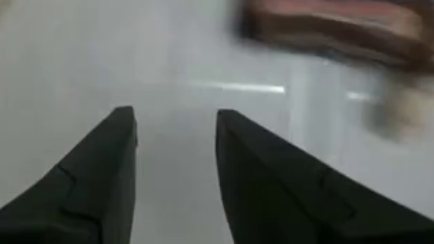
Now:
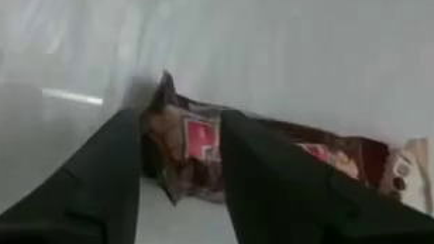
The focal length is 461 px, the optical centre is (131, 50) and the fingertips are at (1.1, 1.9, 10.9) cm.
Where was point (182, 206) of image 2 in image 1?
[291, 56]
